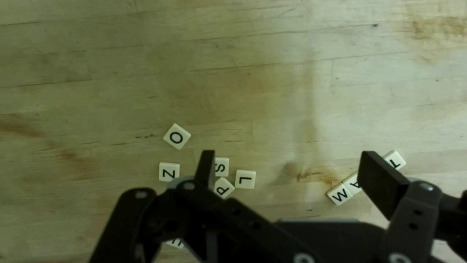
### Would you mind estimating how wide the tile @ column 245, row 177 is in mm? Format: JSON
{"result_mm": 19}

